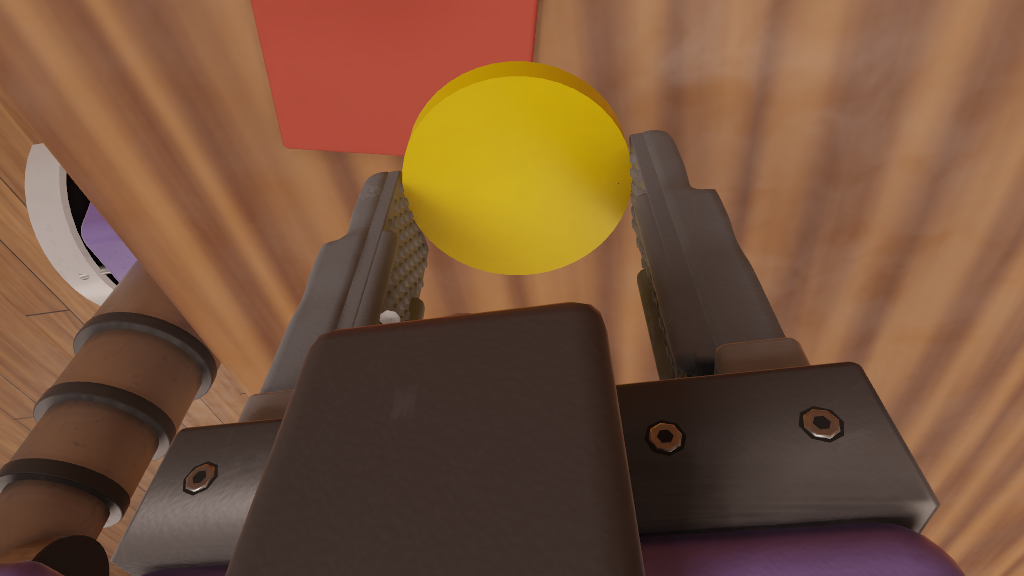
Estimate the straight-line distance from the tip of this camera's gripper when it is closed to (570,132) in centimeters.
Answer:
2.5

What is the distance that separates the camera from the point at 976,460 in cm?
43.7

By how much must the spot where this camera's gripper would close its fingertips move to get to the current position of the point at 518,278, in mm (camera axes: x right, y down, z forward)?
(1, 20, 158)

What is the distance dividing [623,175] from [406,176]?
0.056 m

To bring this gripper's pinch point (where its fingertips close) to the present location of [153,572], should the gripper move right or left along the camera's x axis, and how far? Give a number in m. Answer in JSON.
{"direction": "left", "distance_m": 0.046}

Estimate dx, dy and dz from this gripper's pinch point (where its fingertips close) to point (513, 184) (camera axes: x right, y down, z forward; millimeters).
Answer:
(-2, -2, -9)

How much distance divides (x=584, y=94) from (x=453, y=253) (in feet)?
0.191

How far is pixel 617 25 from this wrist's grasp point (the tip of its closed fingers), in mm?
111

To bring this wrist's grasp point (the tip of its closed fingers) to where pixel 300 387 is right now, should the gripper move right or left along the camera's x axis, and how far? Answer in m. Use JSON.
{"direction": "left", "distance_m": 0.023}

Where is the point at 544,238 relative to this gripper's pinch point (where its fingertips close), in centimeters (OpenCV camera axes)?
(0.7, 1.1, 0.3)

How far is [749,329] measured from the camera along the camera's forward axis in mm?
89

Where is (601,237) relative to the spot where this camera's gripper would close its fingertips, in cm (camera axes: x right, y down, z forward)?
(2.3, 1.1, 0.3)

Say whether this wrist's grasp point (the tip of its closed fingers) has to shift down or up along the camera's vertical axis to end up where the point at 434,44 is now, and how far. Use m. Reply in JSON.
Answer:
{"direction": "up", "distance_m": 0.071}

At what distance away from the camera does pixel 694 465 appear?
6.4 centimetres

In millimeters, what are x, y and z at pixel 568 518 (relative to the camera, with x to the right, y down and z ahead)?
(4, 16, 40)

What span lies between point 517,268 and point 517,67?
0.058 meters

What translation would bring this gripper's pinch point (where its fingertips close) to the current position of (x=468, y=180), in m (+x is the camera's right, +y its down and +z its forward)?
(-0.014, -0.003, -0.009)

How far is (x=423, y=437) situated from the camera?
0.047m

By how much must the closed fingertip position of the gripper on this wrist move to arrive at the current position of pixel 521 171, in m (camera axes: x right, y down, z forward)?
(0.000, -0.004, -0.011)

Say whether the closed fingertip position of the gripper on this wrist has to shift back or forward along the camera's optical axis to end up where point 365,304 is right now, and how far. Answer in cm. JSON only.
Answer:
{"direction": "back", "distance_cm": 4.4}
